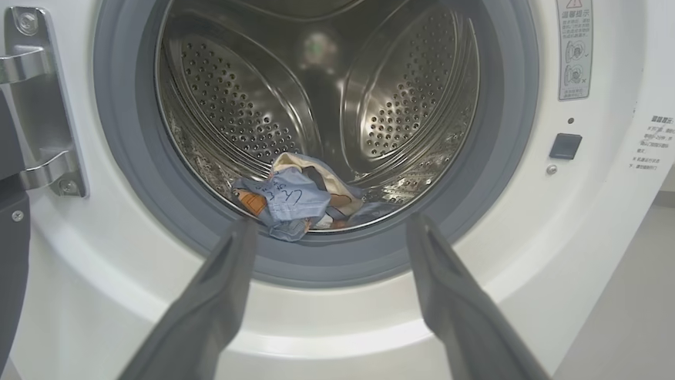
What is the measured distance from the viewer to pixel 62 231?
31.3 centimetres

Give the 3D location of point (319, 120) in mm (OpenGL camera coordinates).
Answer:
(-30, 119, -649)

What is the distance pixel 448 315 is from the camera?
0.07m

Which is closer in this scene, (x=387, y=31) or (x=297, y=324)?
(x=297, y=324)

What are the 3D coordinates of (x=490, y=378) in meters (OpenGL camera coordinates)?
(0.025, -0.031, -0.061)

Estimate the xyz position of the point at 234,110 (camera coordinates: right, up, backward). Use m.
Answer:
(-0.172, 0.134, -0.639)

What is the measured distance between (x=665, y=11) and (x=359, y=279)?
319 mm

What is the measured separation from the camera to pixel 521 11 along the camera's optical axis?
0.26 meters

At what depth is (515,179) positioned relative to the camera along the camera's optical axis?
328mm

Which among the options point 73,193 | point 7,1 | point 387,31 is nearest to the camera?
point 7,1

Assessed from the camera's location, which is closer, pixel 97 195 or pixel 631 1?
pixel 631 1

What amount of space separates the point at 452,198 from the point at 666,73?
0.607 feet

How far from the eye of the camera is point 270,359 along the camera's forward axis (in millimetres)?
387

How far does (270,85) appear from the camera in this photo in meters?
0.62

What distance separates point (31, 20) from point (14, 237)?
14.4 cm

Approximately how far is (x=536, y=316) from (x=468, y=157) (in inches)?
7.38

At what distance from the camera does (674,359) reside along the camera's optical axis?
2.334 feet

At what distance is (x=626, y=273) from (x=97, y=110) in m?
1.18

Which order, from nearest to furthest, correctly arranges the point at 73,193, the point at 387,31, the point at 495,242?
the point at 73,193
the point at 495,242
the point at 387,31

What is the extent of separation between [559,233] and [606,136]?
0.310 ft

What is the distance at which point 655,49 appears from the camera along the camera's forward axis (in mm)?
259

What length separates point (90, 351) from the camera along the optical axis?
1.198ft
